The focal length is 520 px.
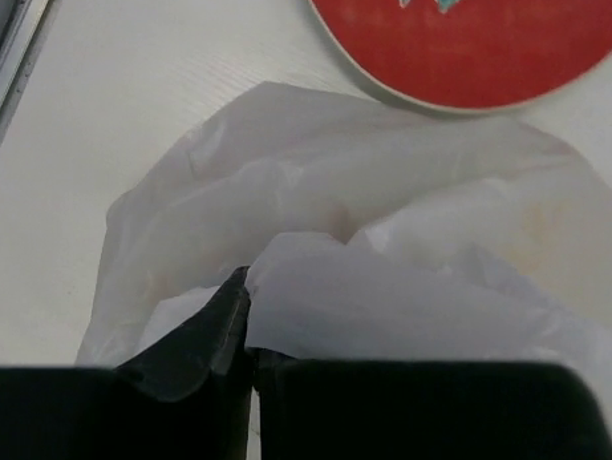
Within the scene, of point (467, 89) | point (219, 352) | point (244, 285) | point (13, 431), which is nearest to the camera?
point (13, 431)

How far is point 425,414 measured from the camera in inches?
1.27

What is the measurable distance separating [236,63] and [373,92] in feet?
0.284

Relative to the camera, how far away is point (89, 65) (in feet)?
1.032

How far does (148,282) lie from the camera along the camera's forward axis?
0.253 meters

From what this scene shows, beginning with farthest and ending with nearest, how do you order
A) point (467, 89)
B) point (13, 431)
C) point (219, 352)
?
point (467, 89) > point (219, 352) > point (13, 431)

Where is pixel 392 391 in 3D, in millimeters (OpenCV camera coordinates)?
(5, 10, 33)

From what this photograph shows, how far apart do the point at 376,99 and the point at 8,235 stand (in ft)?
0.819

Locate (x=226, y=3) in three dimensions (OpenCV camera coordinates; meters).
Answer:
(-0.049, -0.139, 0.313)

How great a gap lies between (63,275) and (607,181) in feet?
1.150

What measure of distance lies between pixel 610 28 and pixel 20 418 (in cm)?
35.1

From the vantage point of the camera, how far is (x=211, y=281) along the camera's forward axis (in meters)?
0.262

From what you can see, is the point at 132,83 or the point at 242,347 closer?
the point at 242,347

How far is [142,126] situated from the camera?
1.046ft

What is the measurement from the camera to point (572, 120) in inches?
12.91

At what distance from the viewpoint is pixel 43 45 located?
1.031 ft

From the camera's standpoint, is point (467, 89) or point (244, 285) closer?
point (244, 285)

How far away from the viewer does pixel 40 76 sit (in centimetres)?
31.4

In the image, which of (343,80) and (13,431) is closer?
(13,431)

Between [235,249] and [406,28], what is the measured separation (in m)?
0.165

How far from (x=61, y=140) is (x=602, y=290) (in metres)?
0.354

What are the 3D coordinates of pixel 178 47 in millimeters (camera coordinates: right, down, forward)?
(-79, -113, 315)

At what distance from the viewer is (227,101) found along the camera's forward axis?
0.319 m
